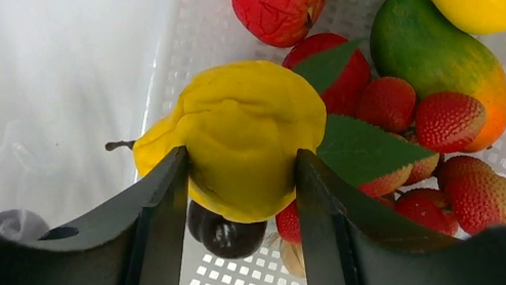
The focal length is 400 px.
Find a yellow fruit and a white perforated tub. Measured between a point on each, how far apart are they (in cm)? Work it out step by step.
Yellow fruit: pixel (243, 132), depth ≈ 13.9 cm
White perforated tub: pixel (171, 40), depth ≈ 25.7 cm
Difference across the image ≈ 7.0 cm
Depth difference = 25.7 - 13.9 = 11.8 cm
Straight-line distance = sqrt(difference across the image^2 + depth difference^2) = sqrt(7.0^2 + 11.8^2) = 13.7 cm
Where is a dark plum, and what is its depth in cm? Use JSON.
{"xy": [227, 233], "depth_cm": 30.0}
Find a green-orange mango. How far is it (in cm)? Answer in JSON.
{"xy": [432, 56], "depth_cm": 25.7}
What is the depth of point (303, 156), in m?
0.134
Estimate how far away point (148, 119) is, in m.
0.259
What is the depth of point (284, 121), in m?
0.145
